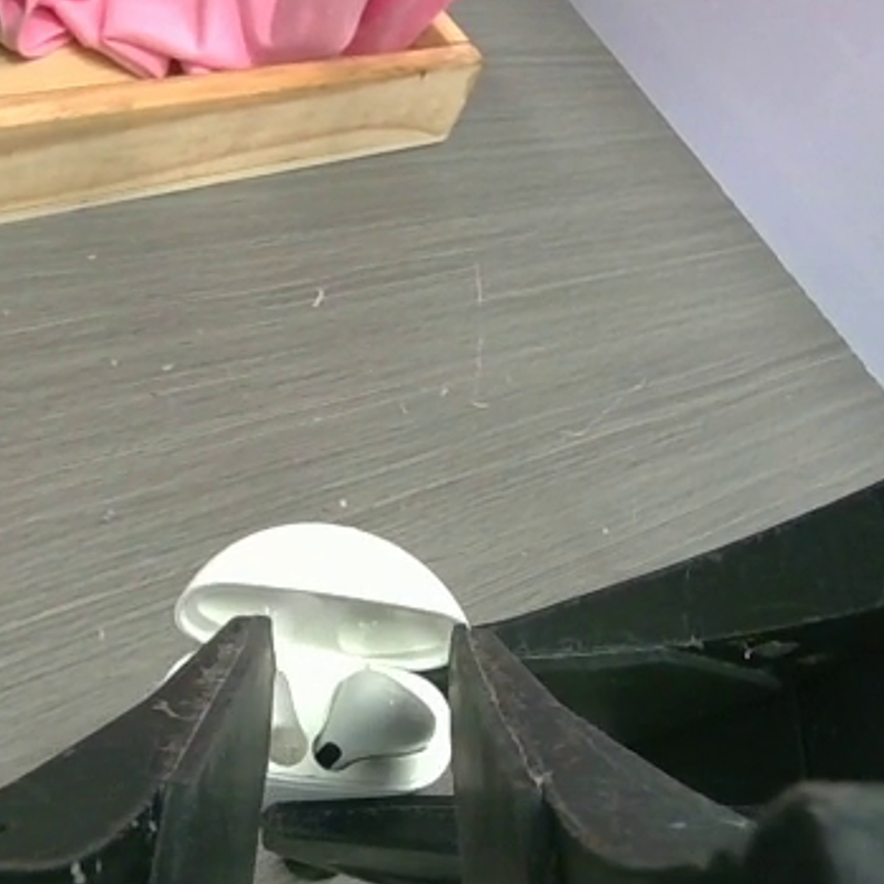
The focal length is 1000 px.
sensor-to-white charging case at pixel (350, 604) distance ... 15.5 centimeters
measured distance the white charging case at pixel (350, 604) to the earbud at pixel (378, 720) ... 1.9 centimeters
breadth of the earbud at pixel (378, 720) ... 1.6 centimeters
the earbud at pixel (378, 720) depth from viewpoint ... 15.7 centimeters
